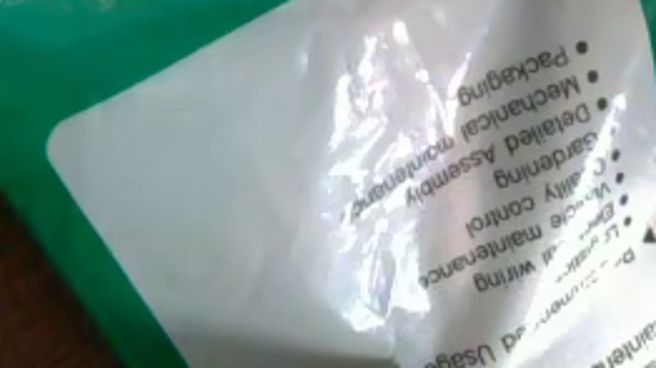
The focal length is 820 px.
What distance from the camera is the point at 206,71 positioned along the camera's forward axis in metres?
0.08

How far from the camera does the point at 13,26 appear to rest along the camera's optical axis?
0.245 ft

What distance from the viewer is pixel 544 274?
94 mm

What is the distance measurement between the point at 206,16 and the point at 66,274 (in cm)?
2.8

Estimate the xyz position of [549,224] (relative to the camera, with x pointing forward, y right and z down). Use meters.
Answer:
(0.092, 0.026, 0.005)

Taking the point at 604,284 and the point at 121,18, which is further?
the point at 604,284

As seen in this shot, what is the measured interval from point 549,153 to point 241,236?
1.39 inches

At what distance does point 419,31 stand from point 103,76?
1.26 inches

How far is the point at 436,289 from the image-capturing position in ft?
0.30

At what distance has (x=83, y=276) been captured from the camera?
0.270ft

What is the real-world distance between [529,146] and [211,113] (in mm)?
35

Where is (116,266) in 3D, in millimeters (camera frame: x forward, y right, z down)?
(83, -20, 8)

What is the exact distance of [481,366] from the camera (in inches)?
3.73

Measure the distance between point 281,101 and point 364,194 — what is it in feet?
0.04

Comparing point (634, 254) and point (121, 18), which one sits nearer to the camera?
point (121, 18)

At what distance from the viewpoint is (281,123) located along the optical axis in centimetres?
8.3

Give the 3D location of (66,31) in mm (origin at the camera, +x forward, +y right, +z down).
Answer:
(76, -23, -14)

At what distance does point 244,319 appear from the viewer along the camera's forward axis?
0.09 meters

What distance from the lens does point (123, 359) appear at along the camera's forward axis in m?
0.09

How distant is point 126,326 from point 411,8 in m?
0.04
